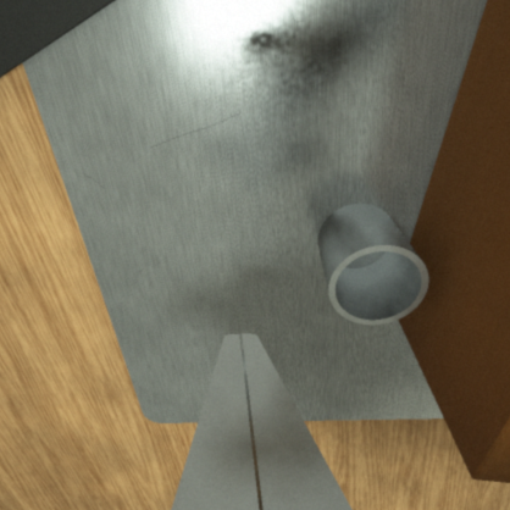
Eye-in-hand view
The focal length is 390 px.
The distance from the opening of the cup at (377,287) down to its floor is 1.9 inches.
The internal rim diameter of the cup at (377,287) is 1.6 inches.
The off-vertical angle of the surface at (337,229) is 1 deg.
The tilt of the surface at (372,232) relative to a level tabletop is 89 deg.
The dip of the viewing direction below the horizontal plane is 60 deg.
